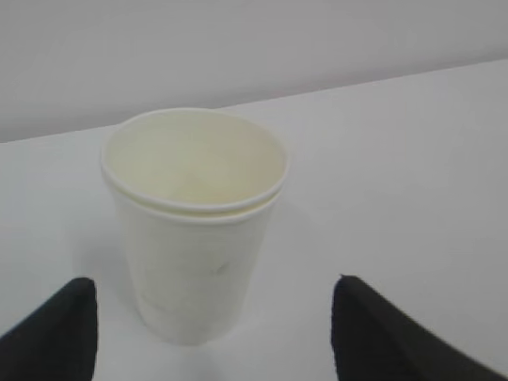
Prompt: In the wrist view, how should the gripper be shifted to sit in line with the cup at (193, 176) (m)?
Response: Left: 0.009 m, then up: 0.001 m.

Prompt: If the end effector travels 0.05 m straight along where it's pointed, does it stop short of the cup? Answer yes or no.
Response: Yes.

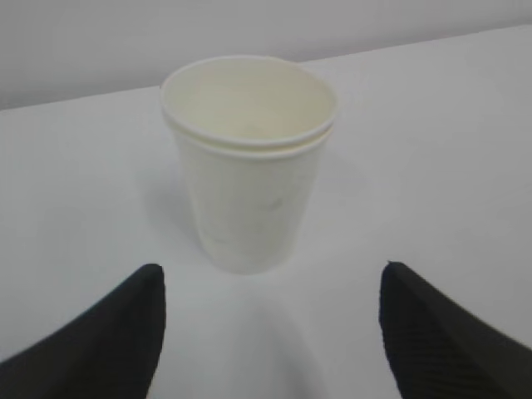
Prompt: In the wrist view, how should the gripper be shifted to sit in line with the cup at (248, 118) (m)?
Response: Left: 0.012 m, then up: 0.031 m.

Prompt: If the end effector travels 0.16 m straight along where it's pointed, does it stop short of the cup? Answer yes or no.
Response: No.

